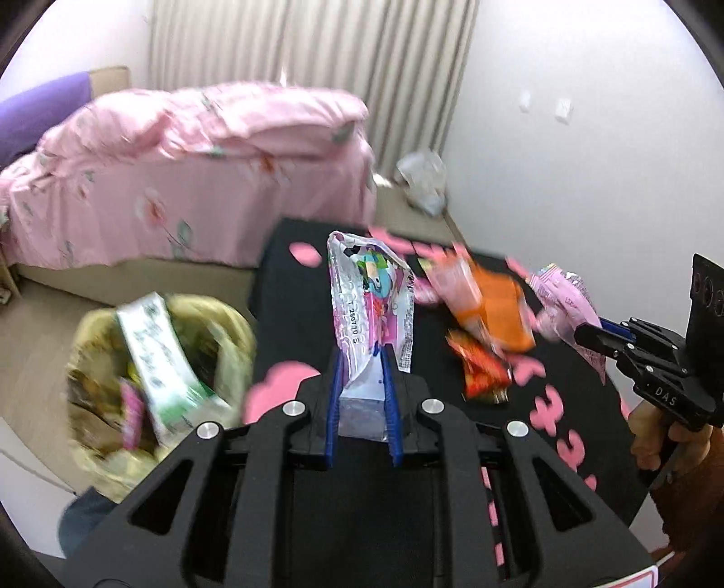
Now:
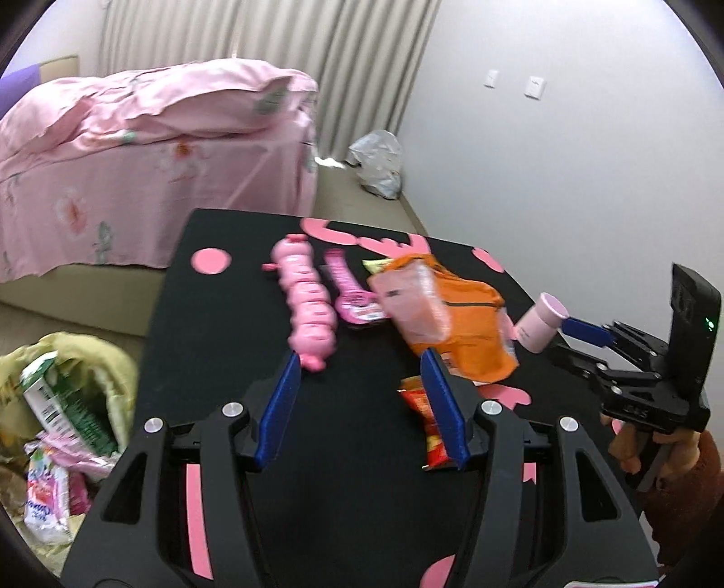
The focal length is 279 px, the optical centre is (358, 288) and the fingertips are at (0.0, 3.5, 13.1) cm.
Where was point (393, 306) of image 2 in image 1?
[443, 292]
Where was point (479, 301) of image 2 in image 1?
[505, 292]
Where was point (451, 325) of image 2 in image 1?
[484, 308]
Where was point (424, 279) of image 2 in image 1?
[465, 275]
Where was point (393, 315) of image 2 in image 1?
[443, 298]
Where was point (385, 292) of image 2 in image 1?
[435, 282]
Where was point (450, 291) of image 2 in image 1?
[484, 285]
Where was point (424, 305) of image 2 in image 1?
[465, 294]
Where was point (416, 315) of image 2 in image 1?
[459, 299]
